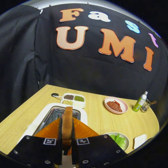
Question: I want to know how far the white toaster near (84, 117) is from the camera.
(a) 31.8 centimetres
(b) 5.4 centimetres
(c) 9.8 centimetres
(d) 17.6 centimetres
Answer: (d) 17.6 centimetres

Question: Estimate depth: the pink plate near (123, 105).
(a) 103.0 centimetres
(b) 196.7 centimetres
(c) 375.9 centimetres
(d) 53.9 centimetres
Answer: (d) 53.9 centimetres

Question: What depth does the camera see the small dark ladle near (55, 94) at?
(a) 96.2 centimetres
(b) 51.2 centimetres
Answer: (b) 51.2 centimetres

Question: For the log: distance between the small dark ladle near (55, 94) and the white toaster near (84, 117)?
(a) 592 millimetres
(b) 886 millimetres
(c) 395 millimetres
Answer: (c) 395 millimetres

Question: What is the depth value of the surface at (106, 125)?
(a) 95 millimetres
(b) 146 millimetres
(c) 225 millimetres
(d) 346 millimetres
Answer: (d) 346 millimetres

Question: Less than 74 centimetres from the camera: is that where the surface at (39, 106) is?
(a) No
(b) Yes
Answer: (b) Yes

